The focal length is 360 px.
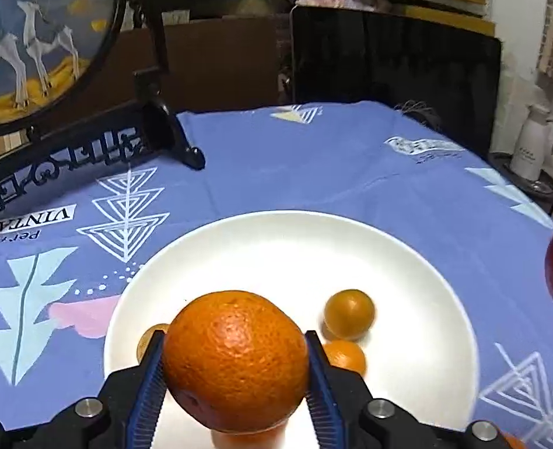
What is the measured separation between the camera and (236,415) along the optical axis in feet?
0.28

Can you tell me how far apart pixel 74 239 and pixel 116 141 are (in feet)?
0.53

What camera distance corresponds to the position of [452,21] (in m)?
1.14

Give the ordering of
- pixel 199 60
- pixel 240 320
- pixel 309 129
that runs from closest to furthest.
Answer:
pixel 240 320 < pixel 309 129 < pixel 199 60

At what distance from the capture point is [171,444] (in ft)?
0.56

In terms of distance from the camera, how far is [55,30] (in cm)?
30.8

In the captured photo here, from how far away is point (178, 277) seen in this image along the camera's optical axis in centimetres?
27.9

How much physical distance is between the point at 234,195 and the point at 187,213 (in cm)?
6.3

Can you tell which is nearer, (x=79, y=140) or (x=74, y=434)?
(x=74, y=434)

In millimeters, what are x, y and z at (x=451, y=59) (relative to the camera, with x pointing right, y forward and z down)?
(701, 1183, -649)

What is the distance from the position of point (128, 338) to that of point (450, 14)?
151.5 cm

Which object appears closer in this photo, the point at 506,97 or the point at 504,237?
the point at 504,237

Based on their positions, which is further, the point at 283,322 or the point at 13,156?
the point at 13,156

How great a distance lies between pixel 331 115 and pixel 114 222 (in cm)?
43.8

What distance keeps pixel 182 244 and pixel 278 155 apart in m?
0.26

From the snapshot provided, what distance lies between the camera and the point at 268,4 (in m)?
1.08

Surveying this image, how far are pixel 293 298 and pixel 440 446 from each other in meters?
0.22

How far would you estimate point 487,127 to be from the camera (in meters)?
1.39

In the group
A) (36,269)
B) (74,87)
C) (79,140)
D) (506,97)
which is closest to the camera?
(36,269)

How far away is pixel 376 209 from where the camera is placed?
39.9 cm

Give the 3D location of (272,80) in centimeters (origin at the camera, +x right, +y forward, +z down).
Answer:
(-0.6, 116.0, -49.2)

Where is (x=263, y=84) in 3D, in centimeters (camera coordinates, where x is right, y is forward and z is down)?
(-3.6, 115.6, -47.5)

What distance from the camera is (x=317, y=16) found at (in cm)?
100.9
